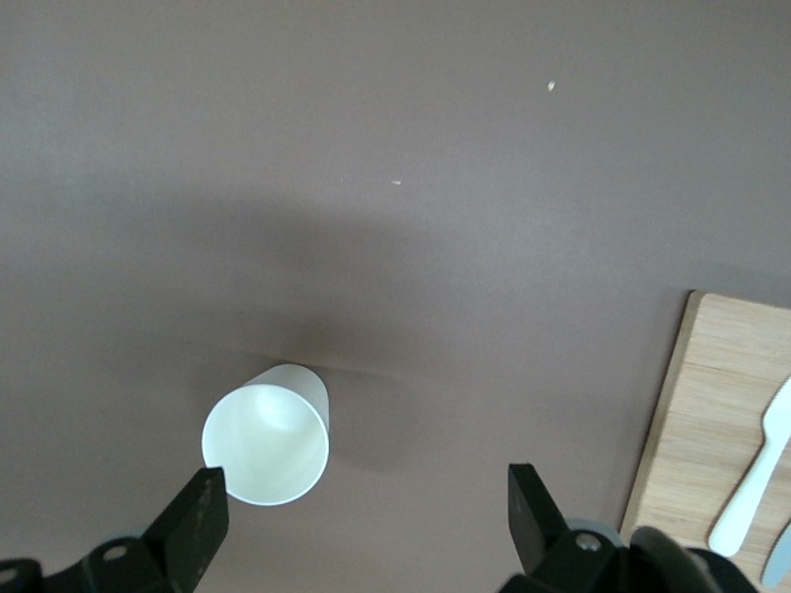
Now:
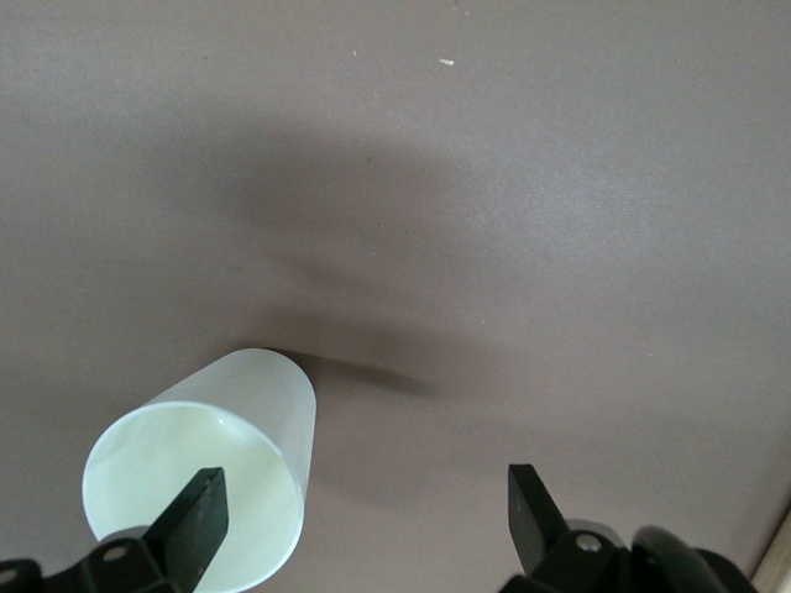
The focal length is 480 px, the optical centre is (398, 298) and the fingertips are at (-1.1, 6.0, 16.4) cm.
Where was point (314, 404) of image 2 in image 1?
[328, 398]
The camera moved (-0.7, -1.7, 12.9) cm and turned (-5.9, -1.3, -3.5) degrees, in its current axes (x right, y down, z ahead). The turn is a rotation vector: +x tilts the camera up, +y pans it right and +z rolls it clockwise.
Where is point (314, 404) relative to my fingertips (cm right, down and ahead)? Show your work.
Same point in image 1: (328, 398)
Lens distortion: small
Corrected for the turn = (328, 398) rotated by (5.9, 1.3, 3.5) degrees = (336, 343)
Shift in y = 343 - 404 = -61 px
Pixels from centre = 343 - 298 = 45 px
Depth = (focal length * move down - pixels from centre * move ahead) / shift = (480 * (-1.7) - 45 * 12.9) / (-61) = (-816 - 580.5) / (-61) = -1396.5 / (-61) = 22.9 cm
Right of the camera = (x - centre x) * depth / focal length = (314 - 398) * 22.9 / 480 = -4.0 cm
Down from the camera = (y - centre y) * depth / focal length = (404 - 298) * 22.9 / 480 = 5.1 cm
Offset = (right, down, depth) - fingertips = (-4.0, 5.1, 22.9) - (-1.1, 6.0, 16.4) = (-2.9, -0.9, 6.5) cm
Between the fingers? no
